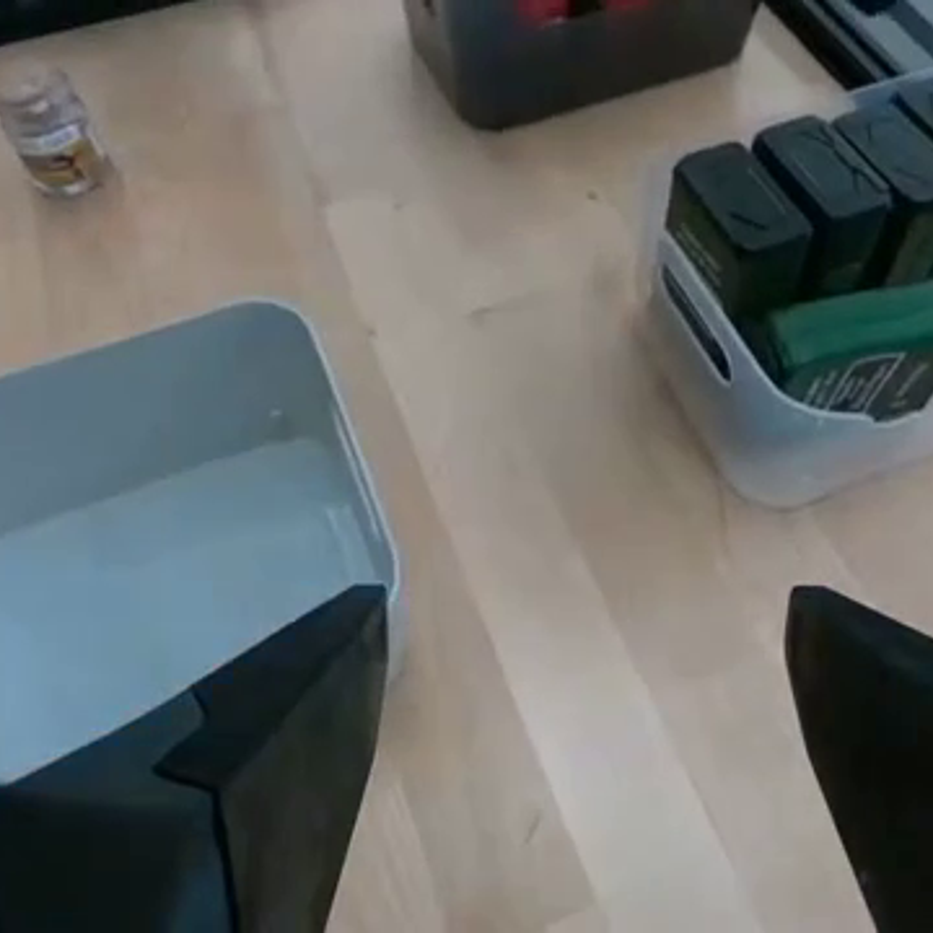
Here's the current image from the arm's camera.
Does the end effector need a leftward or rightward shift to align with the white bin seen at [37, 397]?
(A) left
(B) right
A
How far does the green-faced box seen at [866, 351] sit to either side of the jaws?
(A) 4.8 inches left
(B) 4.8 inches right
B
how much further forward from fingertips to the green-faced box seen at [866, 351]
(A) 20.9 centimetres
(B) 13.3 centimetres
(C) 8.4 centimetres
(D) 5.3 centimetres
A
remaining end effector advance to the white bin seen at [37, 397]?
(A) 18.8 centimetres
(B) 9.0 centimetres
A
